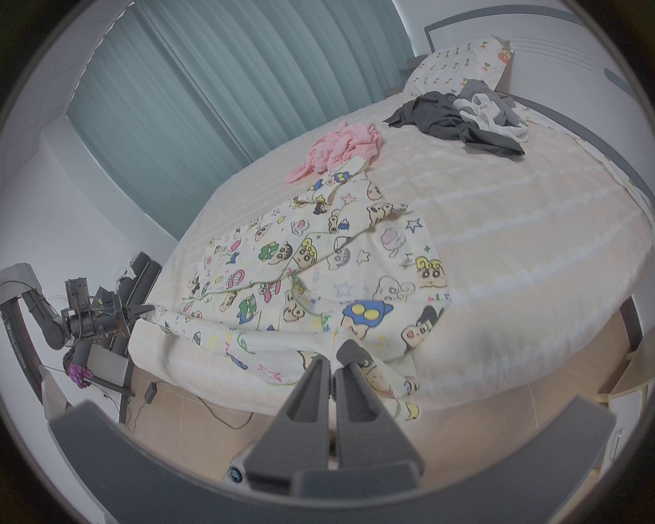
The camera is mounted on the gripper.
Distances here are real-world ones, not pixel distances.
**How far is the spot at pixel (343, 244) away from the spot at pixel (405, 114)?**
Roughly 55.4 cm.

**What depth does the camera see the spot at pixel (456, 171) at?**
About 25.3 cm from the camera.

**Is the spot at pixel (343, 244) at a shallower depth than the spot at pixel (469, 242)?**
no

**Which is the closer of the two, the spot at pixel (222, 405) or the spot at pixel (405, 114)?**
The nearer one is the spot at pixel (222, 405).

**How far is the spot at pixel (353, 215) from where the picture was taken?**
About 26.0 cm.

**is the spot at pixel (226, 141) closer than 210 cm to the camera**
yes

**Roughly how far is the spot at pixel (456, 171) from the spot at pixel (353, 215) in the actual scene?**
I'd say 21.6 cm.

